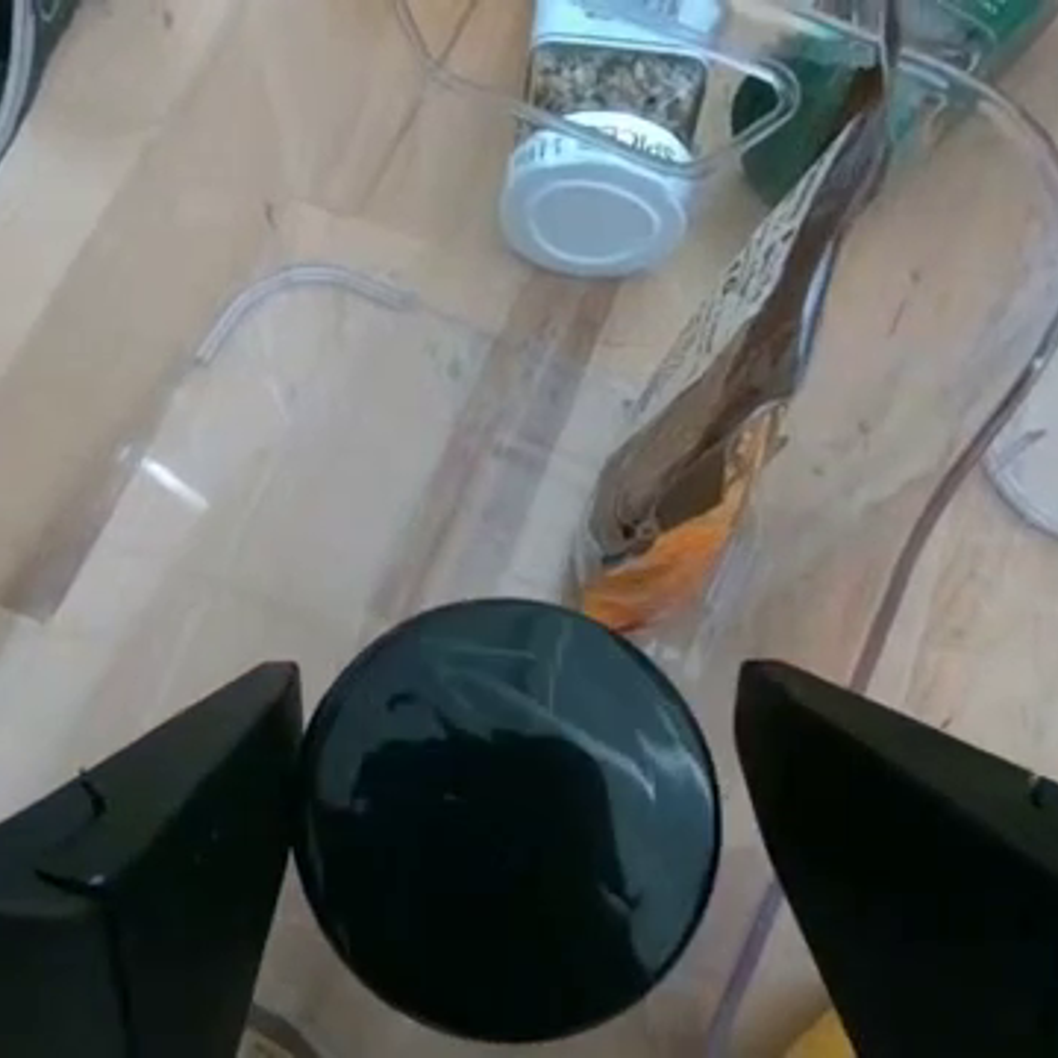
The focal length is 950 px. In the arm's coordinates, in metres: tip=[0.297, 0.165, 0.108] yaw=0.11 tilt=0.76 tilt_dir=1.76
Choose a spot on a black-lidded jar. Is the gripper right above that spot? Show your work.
Black-lidded jar: pixel (504, 815)
Spot straight below the gripper: (516, 695)
Offset right in the picture ≈ -0.002 m
Offset up in the picture ≈ -0.015 m
Picture right, in the arm's axes = (cos(yaw), sin(yaw)) = (cos(0.11), sin(0.11)) = (0.994, 0.110)
Picture up, in the arm's axes = (-sin(yaw), cos(yaw)) = (-0.110, 0.994)
Move = offset right × picture right + offset up × picture up = -0.002 × (0.994, 0.110) + (-0.015) × (-0.110, 0.994) = (0.000, -0.015) m
New position = tip + move = (0.297, 0.165) + (0.000, -0.015) = (0.297, 0.150) m
Distance to move = √(0.000² + (-0.015)²) = 0.015 m
Lined up (within 0.02 m)? 0.015 < 0.02, so yes
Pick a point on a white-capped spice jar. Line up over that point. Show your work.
White-capped spice jar: pixel (615, 124)
Spot straight below the gripper: (516, 695)
Offset right in the picture ≈ 0.028 m
Offset up in the picture ≈ 0.144 m
Picture right, in the arm's axes = (cos(yaw), sin(yaw)) = (cos(0.11), sin(0.11)) = (0.994, 0.110)
Picture up, in the arm's axes = (-sin(yaw), cos(yaw)) = (-0.110, 0.994)
Move = offset right × picture right + offset up × picture up = 0.028 × (0.994, 0.110) + 0.144 × (-0.110, 0.994) = (0.012, 0.146) m
New position = tip + move = (0.297, 0.165) + (0.012, 0.146) = (0.309, 0.311) m
Distance to move = √(0.012² + 0.146²) = 0.146 m
Lined up before moving (within 0.02 m)? 0.146 ≥ 0.02, so no
